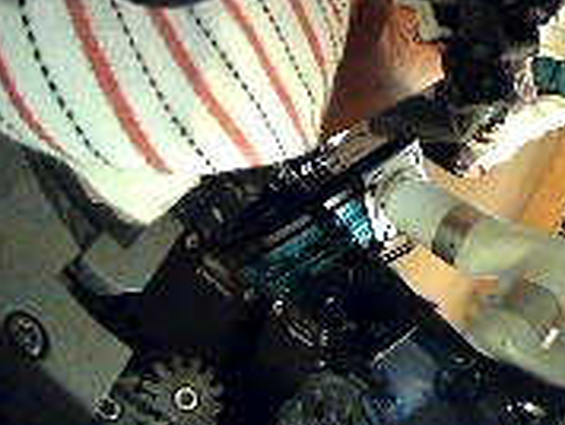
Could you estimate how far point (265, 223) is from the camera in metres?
0.381

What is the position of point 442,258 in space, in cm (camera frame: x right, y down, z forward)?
(22.2, 8.2, 31.1)

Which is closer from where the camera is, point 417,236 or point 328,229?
point 417,236

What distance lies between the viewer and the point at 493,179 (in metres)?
2.090

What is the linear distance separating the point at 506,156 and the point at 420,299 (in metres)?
0.768

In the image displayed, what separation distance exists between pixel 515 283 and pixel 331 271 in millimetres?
304

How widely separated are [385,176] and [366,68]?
0.202 metres

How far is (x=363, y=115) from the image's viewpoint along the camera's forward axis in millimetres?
247

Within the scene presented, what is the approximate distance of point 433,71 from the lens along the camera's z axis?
24.4 centimetres

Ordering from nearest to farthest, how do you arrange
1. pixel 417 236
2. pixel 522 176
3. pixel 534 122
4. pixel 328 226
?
pixel 417 236, pixel 328 226, pixel 534 122, pixel 522 176

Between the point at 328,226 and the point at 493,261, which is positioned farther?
the point at 328,226

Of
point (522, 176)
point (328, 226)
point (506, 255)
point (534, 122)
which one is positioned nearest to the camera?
point (506, 255)

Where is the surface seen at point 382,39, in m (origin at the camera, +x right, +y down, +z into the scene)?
(0.109, -0.185, 0.201)

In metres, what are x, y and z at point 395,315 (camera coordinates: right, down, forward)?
(0.184, 0.194, 0.402)

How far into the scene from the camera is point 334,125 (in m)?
0.242

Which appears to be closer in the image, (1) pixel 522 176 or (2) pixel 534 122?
(2) pixel 534 122

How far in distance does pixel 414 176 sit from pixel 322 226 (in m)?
0.182

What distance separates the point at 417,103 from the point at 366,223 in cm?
59.3

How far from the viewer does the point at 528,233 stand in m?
0.214

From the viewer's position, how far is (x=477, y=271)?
26.3 cm

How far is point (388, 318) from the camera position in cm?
40.4

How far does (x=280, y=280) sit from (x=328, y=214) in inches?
5.59

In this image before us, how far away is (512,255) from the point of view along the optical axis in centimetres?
21.8
